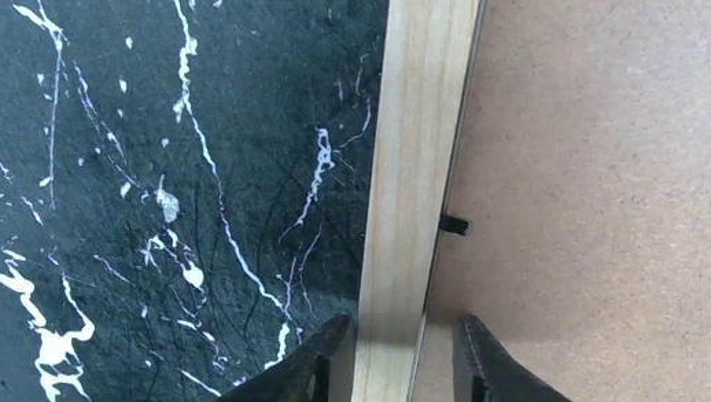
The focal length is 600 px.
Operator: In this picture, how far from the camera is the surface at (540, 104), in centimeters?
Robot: 12.1 cm
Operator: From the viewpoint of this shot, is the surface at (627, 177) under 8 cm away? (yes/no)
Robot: no
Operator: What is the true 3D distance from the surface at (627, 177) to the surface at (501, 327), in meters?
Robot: 0.051 m
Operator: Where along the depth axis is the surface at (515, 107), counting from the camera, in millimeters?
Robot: 122 mm
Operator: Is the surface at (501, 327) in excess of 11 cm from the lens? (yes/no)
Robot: yes
